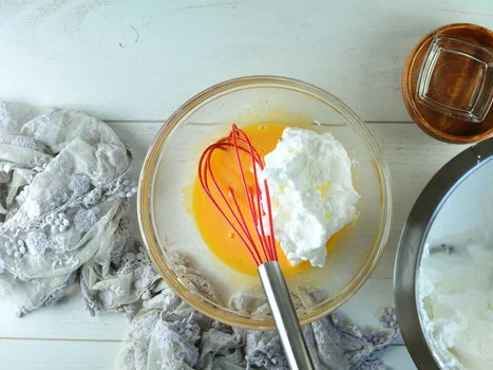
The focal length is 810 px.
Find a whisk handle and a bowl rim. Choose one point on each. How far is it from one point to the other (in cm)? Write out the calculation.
Whisk handle: pixel (288, 328), depth ≈ 63.1 cm
Bowl rim: pixel (156, 158), depth ≈ 72.4 cm
Gap across the image ≈ 18.4 cm
Depth gap = 72.4 - 63.1 = 9.3 cm
Distance = √(gap across the image² + depth gap²) = √(18.4² + 9.3²) = 20.6 cm
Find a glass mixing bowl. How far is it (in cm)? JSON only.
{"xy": [183, 228], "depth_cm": 72.9}
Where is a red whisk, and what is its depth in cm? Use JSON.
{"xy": [260, 246], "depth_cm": 71.5}
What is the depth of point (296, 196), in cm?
67.2
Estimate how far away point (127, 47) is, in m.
0.75
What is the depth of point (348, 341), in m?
0.73
